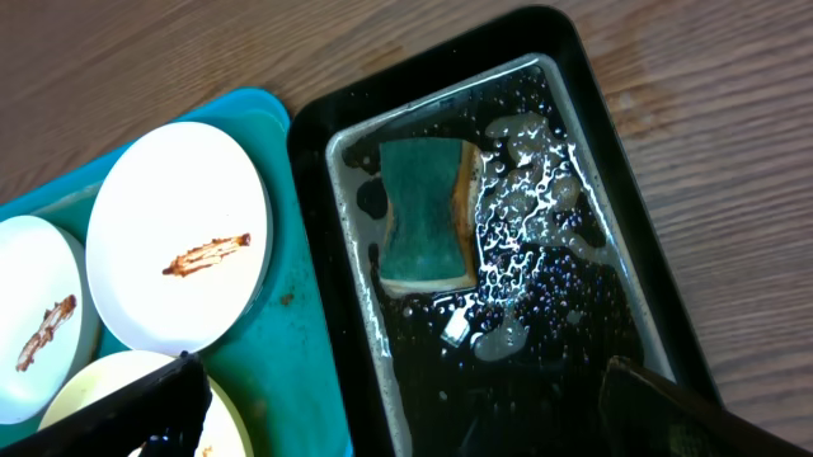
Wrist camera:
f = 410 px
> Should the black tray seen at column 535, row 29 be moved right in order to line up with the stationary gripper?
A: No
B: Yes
A
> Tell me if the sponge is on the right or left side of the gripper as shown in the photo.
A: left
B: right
B
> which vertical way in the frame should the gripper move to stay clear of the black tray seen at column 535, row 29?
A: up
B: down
B
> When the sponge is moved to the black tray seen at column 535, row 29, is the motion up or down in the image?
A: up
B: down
A
